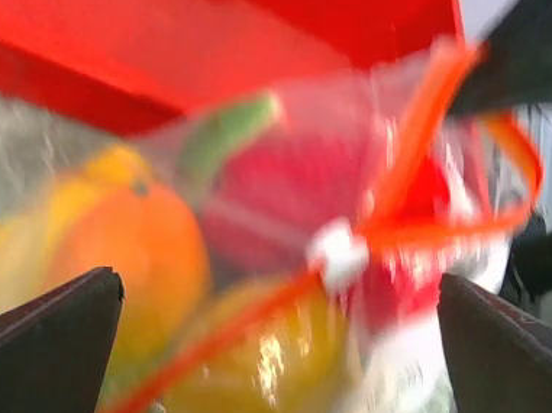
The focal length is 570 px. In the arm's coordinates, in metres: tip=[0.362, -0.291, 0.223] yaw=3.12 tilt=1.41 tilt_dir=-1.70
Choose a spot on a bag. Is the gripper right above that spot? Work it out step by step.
Bag: pixel (231, 339)
Going straight down, the gripper lands at: (64, 399)
Offset right in the picture ≈ 0.006 m
Offset up in the picture ≈ -0.006 m, ignoring height (the point only appears above the landing spot because of the viewpoint)
Picture right, in the arm's axes = (cos(yaw), sin(yaw)) = (cos(3.12), sin(3.12)) = (-1.000, 0.022)
Picture up, in the arm's axes = (-sin(yaw), cos(yaw)) = (-0.022, -1.000)
Move = offset right * picture right + offset up * picture up = 0.006 * (-1.000, 0.022) + (-0.006) * (-0.022, -1.000) = (-0.006, 0.006) m
Target = tip + move = (0.362, -0.291) + (-0.006, 0.006) = (0.356, -0.285) m
Length of the move = sqrt((-0.006)^2 + 0.006^2) = 0.008 m
Lined up (within 0.02 m)? 0.008 < 0.02, so yes
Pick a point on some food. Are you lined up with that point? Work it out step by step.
Food: pixel (139, 231)
Going straight down, the gripper lands at: (64, 399)
Offset right in the picture ≈ -0.022 m, ignoring height (the point only appears right of the landing spot because of the viewpoint)
Offset up in the picture ≈ 0.031 m
Picture right, in the arm's axes = (cos(yaw), sin(yaw)) = (cos(3.12), sin(3.12)) = (-1.000, 0.022)
Picture up, in the arm's axes = (-sin(yaw), cos(yaw)) = (-0.022, -1.000)
Move = offset right * picture right + offset up * picture up = -0.022 * (-1.000, 0.022) + 0.031 * (-0.022, -1.000) = (0.021, -0.031) m
Target = tip + move = (0.362, -0.291) + (0.021, -0.031) = (0.383, -0.322) m
Length of the move = sqrt(0.021^2 + (-0.031)^2) = 0.037 m
Lined up (within 0.02 m)? 0.037 >= 0.02, so no
